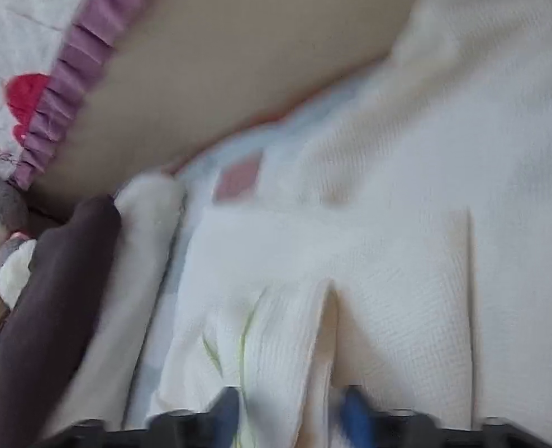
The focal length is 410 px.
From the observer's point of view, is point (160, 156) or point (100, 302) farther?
point (160, 156)

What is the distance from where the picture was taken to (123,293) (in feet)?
1.279

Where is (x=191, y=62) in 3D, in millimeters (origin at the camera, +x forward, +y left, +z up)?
(388, 83, 163)

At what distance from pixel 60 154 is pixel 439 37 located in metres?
0.610

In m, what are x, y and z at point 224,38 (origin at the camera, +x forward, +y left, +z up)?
(0.347, 0.046, 0.169)

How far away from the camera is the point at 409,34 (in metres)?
0.271

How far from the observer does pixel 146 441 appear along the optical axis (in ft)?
0.248

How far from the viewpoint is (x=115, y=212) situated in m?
0.400

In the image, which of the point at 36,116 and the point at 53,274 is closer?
the point at 53,274

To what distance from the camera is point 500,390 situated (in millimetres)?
129

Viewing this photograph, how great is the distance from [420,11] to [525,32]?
0.075 m

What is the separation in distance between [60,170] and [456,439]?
76.4 centimetres

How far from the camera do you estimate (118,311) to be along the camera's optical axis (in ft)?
1.248

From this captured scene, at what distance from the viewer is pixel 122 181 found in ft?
2.133

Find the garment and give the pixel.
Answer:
(407, 278)

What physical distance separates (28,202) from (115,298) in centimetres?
46.7

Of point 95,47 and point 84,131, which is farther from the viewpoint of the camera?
point 84,131

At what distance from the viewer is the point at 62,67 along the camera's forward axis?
449 mm
